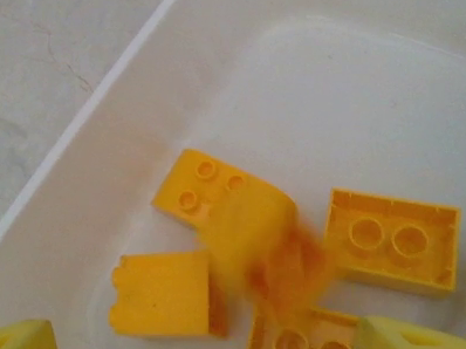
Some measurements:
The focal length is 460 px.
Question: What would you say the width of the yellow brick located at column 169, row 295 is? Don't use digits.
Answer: four centimetres

